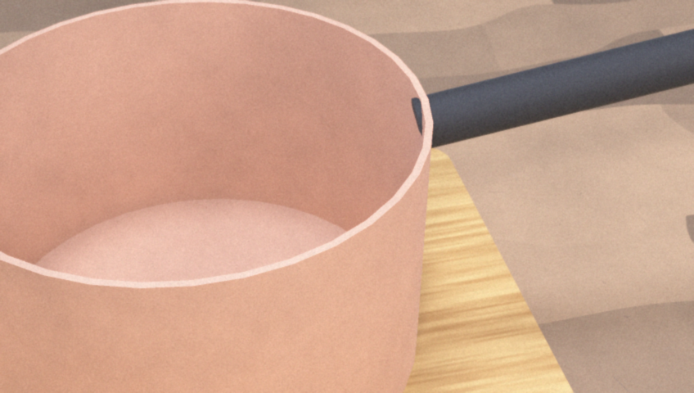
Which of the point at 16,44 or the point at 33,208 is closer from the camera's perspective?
the point at 16,44

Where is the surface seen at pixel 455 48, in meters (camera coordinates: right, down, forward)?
(0.066, -0.090, 0.766)

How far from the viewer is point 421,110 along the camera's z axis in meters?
0.51

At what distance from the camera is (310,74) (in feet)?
1.91

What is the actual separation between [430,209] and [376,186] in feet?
0.21

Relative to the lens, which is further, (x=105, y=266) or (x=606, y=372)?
(x=105, y=266)

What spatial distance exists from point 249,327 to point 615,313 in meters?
0.21

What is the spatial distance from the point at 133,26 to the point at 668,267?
0.28m

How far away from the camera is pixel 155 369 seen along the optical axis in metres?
0.44

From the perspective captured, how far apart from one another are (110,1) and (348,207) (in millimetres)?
289

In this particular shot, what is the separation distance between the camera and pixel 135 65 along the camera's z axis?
23.13 inches

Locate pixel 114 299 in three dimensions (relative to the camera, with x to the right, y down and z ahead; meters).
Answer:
(-0.078, 0.035, 0.423)

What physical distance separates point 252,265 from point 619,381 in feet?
0.58

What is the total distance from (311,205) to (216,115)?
0.07m

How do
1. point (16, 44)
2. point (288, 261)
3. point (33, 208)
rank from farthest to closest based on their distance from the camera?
point (33, 208) > point (16, 44) > point (288, 261)

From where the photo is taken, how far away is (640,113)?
708 millimetres

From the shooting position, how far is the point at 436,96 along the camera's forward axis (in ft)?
1.67

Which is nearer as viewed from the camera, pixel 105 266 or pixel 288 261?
pixel 288 261

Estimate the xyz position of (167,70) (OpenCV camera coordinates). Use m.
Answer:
(-0.085, -0.060, 0.593)

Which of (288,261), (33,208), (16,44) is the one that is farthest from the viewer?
(33,208)

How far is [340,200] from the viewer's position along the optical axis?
61.1cm

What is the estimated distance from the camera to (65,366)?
45.1cm

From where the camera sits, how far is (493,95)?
0.51m
